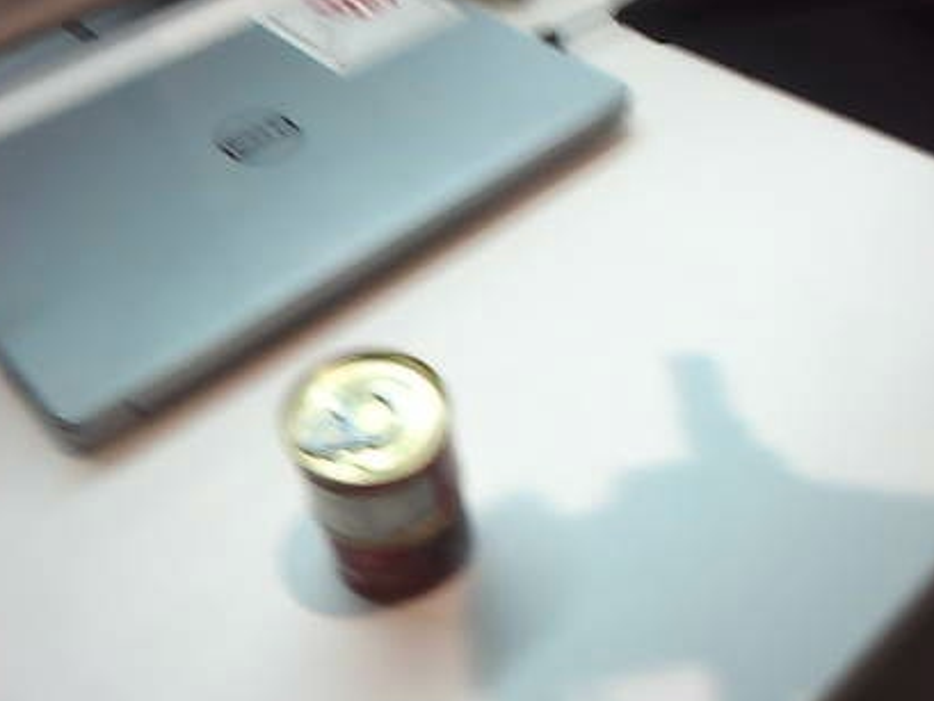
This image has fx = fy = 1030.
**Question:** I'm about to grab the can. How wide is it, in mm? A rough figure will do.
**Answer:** 50 mm.

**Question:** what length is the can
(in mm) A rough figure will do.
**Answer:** 85 mm.

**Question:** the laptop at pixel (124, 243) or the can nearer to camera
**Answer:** The can.

